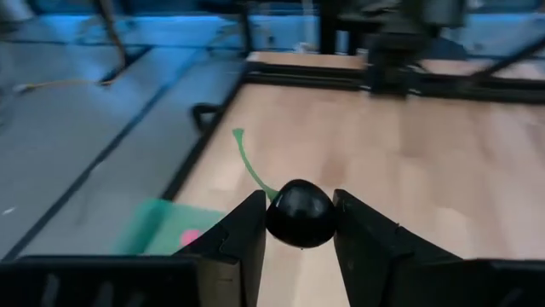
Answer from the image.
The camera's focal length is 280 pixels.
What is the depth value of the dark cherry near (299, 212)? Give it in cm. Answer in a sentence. The dark cherry near (299, 212) lies at roughly 9.6 centimetres from the camera.
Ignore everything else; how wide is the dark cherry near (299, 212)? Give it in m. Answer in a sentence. Width-wise, the dark cherry near (299, 212) comes in at 0.025 metres.
